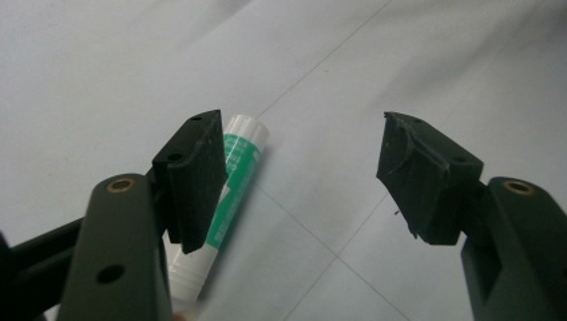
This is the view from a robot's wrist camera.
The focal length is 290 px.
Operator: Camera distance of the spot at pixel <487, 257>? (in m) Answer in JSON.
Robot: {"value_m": 0.070}
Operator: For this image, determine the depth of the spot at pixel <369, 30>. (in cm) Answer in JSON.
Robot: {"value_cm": 22.3}
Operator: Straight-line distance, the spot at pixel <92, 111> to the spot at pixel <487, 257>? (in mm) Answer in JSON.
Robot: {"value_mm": 232}
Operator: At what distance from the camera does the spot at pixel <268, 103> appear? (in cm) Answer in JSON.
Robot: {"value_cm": 19.6}
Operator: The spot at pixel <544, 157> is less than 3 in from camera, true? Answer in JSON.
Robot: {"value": false}
